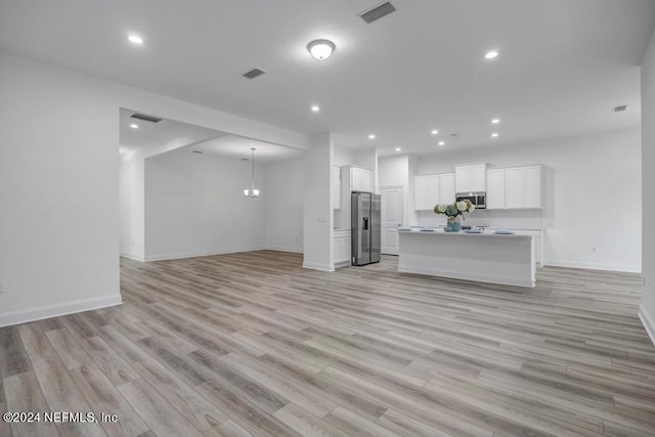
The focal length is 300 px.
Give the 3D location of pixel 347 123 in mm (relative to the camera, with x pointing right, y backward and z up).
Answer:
(414, -6289, 1974)

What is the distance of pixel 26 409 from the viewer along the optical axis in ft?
6.40

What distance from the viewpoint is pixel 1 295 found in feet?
11.3

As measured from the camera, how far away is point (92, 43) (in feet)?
11.0

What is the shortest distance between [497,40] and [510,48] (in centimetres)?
28

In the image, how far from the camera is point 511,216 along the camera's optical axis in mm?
8000

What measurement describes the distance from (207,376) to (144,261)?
7003mm

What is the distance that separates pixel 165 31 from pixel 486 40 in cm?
339

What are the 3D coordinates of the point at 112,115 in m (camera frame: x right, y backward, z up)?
(-3.02, -4.25, 1.45)

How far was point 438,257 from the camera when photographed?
615 cm

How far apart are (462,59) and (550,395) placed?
3547mm

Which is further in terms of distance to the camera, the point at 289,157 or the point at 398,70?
the point at 289,157

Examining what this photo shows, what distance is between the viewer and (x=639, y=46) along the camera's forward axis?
3.40m

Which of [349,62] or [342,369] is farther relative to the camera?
[349,62]

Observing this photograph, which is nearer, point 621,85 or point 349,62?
point 349,62

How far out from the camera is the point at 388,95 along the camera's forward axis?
15.9 feet

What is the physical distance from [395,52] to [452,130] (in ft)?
12.8

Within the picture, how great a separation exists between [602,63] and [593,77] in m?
0.43

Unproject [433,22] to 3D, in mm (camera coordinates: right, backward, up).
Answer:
(1031, -2953, 1913)

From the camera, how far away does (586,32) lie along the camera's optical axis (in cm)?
313

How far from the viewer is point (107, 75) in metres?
4.07

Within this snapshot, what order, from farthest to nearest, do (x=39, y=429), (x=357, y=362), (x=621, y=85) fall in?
1. (x=621, y=85)
2. (x=357, y=362)
3. (x=39, y=429)

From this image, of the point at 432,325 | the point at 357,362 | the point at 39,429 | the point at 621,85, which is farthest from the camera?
the point at 621,85
